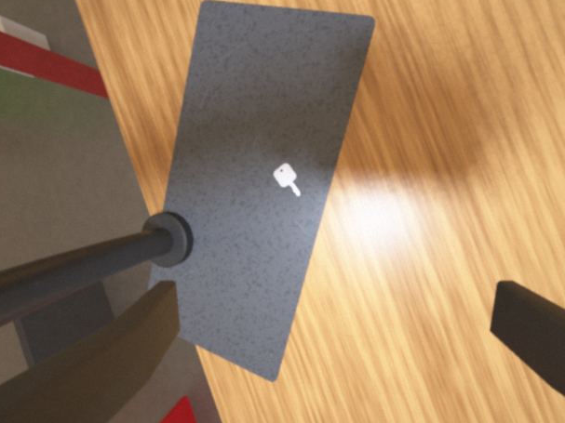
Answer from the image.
Question: By how much, and which way, is the key off to the side of the gripper? Answer in a sentence.
Answer: The left-right offset of the key with respect to the end effector is 2.1 cm to the left.

Question: Point 531,72 — how much sideways and how much up or down to line up? Answer in a sentence.
Answer: Pointing the fingers straight at point 531,72 calls for a shift of 25.1 cm to the right and 13.0 cm up.

Question: What about point 341,245, within 60 cm of the jaw tips? Answer yes or no.
Answer: yes

Question: In the gripper's frame, what's the up/down move from the current aim to the key? Answer in a sentence.
Answer: In the gripper frame, the key's up/down displacement from the approach line is 0.8 cm up.

Question: Is the key still farther away than 50 cm along the line the tool tip is pointing? Answer yes or no.
Answer: no

